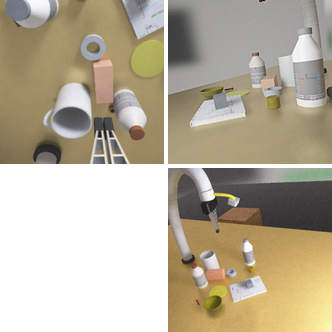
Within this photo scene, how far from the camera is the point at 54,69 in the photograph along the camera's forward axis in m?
0.444

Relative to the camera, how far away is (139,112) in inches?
14.76

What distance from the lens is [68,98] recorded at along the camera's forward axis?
388 mm

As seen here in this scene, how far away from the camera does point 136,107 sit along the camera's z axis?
385 millimetres

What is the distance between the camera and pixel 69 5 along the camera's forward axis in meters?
0.378

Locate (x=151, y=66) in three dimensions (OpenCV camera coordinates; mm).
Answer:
(179, -39, 432)

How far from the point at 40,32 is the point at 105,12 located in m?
0.157

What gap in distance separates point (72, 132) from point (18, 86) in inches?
7.55

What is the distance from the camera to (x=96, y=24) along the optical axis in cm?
39.4

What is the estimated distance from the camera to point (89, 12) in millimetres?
383

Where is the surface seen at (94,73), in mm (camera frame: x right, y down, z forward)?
(30, -20, 399)

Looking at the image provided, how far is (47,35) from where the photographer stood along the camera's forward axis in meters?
0.407

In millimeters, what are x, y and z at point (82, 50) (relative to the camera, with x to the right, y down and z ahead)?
(2, -75, 401)

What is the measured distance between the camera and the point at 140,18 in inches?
14.78
